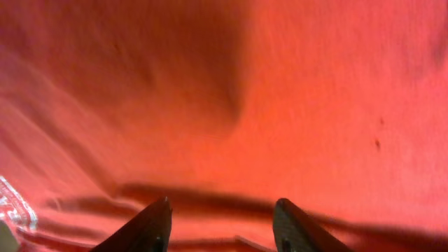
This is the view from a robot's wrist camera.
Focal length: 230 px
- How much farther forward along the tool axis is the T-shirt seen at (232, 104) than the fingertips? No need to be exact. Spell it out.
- Fifty-six millimetres
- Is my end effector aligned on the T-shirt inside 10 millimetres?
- No
